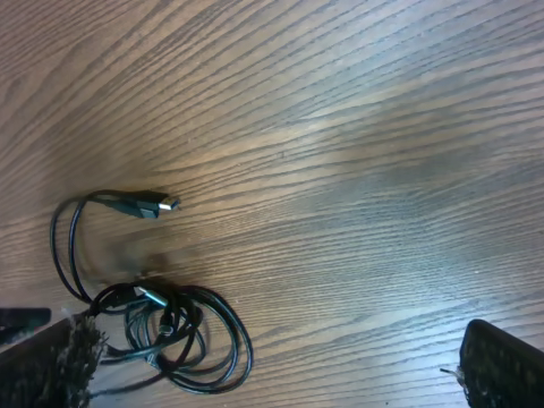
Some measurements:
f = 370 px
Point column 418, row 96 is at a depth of 23.6 cm.
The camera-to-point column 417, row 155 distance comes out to 24.6 cm.
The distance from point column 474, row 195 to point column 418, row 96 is 7.6 cm.
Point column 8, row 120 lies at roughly 36.1 cm from the camera.
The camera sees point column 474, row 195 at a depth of 24.1 cm.
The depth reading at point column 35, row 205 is 38.2 cm.
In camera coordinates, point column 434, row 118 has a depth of 23.6 cm.
